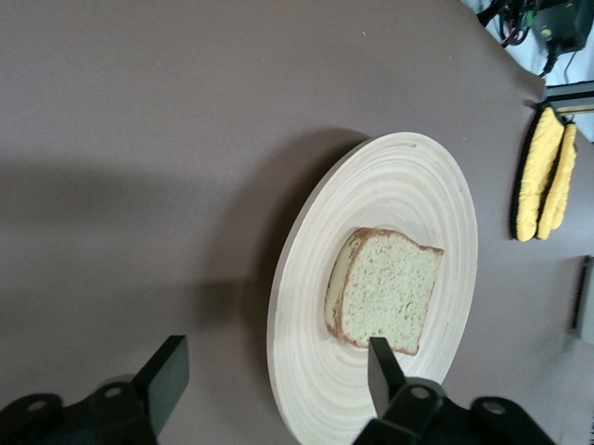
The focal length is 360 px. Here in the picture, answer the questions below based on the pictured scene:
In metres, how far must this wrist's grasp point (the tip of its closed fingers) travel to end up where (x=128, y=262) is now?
0.11

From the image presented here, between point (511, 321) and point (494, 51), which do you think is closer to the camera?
point (494, 51)

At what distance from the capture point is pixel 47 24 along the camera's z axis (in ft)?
0.58

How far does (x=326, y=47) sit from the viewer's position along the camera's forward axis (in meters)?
0.30

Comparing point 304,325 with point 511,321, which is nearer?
point 304,325

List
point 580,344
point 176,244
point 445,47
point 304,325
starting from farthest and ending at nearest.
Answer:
1. point 580,344
2. point 445,47
3. point 304,325
4. point 176,244

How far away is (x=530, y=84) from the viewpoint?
587 mm

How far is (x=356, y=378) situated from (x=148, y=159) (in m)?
0.27

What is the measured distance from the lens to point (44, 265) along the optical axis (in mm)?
187

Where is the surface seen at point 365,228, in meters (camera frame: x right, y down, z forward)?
(0.058, 0.002, 0.322)

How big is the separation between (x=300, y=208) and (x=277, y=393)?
14.3 cm

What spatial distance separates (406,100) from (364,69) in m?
0.07

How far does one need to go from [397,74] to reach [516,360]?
64.9 centimetres

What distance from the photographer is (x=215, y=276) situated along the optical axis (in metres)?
0.26

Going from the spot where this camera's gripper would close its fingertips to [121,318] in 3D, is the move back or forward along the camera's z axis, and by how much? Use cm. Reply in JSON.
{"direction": "forward", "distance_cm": 5.2}

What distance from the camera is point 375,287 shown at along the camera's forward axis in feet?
1.06

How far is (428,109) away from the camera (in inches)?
16.06

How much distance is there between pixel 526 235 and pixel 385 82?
0.43 meters

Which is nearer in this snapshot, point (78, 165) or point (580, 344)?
point (78, 165)

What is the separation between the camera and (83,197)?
196mm

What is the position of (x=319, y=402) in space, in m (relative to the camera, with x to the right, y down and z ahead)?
(0.017, 0.150, 0.304)

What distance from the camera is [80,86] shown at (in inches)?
7.42

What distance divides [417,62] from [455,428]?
37.4cm

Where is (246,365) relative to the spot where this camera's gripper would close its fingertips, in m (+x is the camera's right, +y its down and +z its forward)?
(-0.032, 0.048, 0.120)

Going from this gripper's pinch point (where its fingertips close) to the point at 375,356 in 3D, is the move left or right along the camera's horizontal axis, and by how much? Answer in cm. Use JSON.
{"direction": "right", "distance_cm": 3.9}

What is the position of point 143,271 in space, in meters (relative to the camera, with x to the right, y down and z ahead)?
(-0.097, 0.028, 0.221)

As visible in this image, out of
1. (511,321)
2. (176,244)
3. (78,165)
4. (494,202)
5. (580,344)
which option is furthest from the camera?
(580,344)
